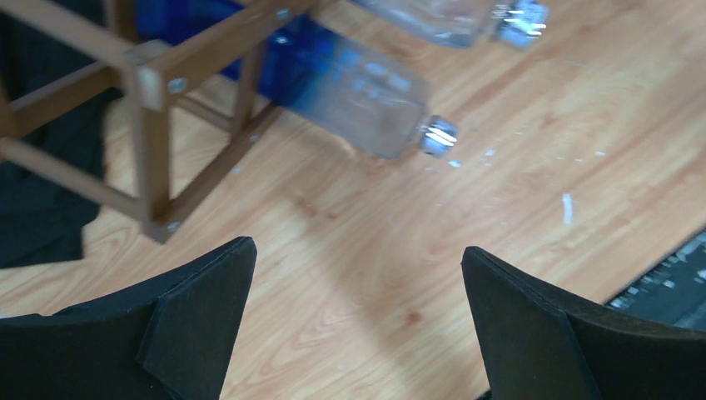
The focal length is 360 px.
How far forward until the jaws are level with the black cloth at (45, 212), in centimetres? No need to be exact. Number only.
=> 13
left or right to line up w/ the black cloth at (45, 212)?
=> left
